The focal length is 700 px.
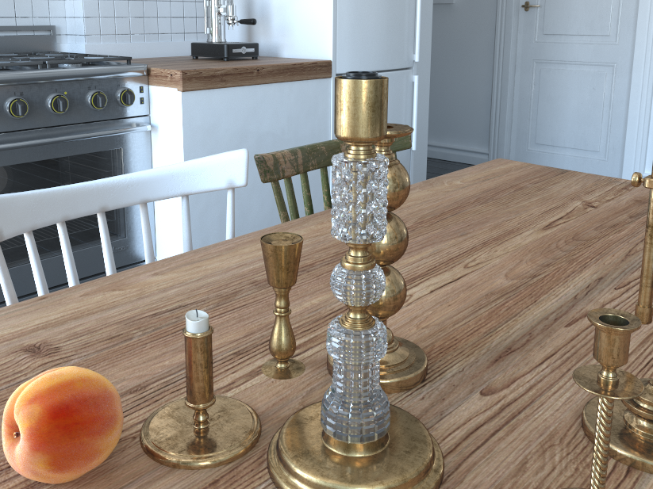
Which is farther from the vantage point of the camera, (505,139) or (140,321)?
(505,139)

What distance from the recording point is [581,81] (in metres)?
4.49

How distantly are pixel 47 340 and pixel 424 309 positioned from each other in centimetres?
43

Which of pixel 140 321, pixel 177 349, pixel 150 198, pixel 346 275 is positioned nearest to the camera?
pixel 346 275

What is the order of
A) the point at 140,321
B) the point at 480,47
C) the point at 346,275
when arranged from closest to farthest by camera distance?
the point at 346,275 < the point at 140,321 < the point at 480,47

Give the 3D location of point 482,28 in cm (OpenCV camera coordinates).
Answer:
(109, -151, 478)

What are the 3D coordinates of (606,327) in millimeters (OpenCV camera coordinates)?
(172, 50, 444)

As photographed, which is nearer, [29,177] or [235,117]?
[29,177]

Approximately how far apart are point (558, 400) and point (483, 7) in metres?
4.53

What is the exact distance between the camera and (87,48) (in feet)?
9.02

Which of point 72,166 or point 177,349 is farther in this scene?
point 72,166

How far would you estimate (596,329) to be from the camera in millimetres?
458

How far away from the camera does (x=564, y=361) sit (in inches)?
29.3

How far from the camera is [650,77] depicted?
4.14 meters

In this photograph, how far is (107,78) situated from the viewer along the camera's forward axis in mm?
2297

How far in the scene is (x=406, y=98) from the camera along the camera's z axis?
3294 mm

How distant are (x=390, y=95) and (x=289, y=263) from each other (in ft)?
8.60

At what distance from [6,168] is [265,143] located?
3.11ft

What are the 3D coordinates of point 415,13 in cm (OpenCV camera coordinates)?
(42, -109, 323)

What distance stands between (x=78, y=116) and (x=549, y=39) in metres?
3.39

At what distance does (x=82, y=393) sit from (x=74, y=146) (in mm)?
1902

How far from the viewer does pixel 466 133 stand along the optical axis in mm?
5072

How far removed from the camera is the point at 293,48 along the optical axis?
2979 millimetres
